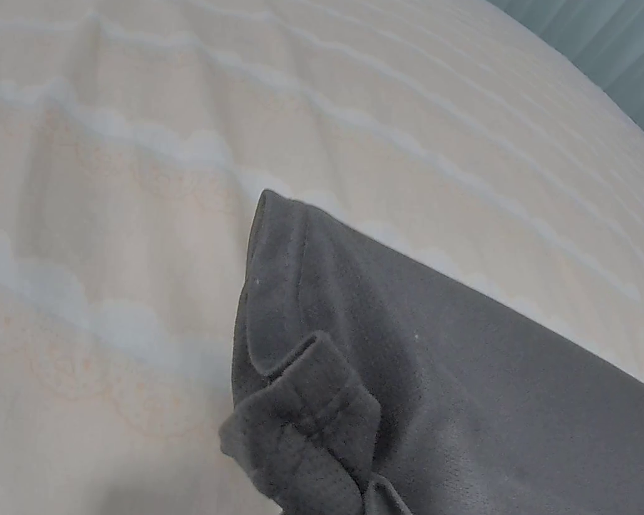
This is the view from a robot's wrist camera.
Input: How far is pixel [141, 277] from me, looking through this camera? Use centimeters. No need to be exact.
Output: 10 centimeters
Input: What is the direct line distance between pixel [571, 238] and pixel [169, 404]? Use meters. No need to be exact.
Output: 0.26 meters
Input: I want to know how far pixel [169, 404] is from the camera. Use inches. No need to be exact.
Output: 3 inches
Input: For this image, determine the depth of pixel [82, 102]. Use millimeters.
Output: 126 millimeters
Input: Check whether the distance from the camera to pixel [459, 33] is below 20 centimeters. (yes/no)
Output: no
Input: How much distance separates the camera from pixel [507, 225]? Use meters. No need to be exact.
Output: 0.17 meters
